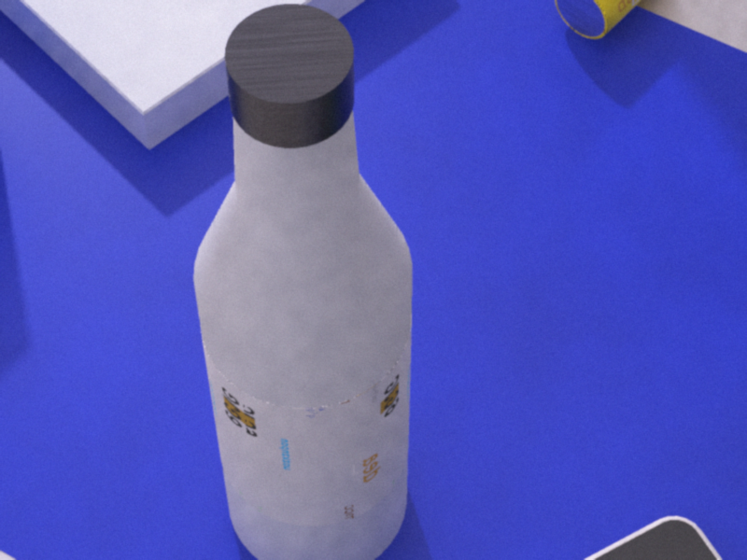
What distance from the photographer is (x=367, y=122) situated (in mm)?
713

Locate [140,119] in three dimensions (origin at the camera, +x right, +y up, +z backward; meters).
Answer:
(-0.086, 0.059, -0.693)

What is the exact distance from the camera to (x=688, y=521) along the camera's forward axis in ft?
2.014

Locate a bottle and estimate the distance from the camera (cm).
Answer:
(304, 305), 48.3 cm

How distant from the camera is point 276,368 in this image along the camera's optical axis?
498mm

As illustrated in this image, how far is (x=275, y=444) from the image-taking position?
53.5cm

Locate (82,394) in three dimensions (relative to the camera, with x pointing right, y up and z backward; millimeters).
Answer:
(-101, -40, -649)

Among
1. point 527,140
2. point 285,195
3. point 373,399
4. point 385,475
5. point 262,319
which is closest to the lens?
point 285,195

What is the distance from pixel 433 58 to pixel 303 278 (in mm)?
270

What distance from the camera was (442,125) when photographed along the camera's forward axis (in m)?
0.712

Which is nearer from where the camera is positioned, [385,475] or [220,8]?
[385,475]

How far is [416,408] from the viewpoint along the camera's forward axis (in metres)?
0.646

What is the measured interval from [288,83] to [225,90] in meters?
0.291

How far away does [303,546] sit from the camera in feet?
1.938

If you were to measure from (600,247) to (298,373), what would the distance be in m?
0.213

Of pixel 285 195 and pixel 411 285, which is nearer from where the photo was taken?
pixel 285 195

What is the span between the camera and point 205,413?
25.38 inches

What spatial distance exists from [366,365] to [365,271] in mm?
32
